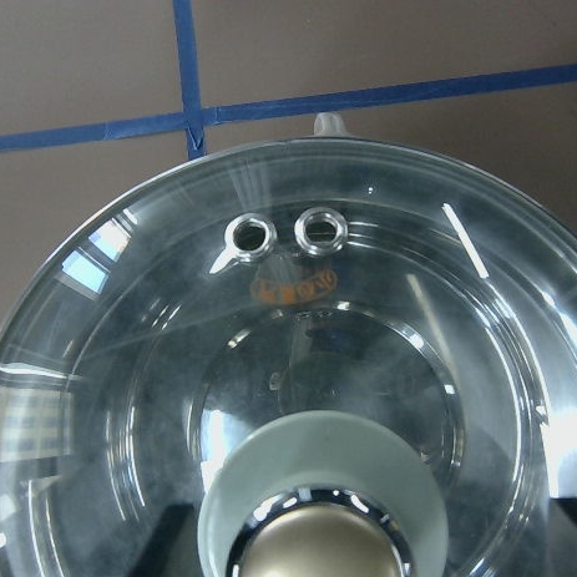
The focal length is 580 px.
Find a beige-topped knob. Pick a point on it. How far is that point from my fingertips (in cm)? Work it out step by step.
Where the fingertips would meet: at (368, 511), depth ~ 16.0 cm
Beige-topped knob: at (319, 551), depth ~ 12.6 cm
Forward = object depth - fingertip depth = 12.6 - 16.0 = -3.4 cm
Right of the fingertips ~ -1.3 cm
Down from the fingertips ~ -0.4 cm
Total distance = sqrt(forward**2 + right**2 + down**2) = sqrt((-3.4)**2 + (-1.3)**2 + (-0.4)**2) = 3.7 cm
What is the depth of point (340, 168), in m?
0.184
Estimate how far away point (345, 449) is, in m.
0.144
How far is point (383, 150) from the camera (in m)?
0.178
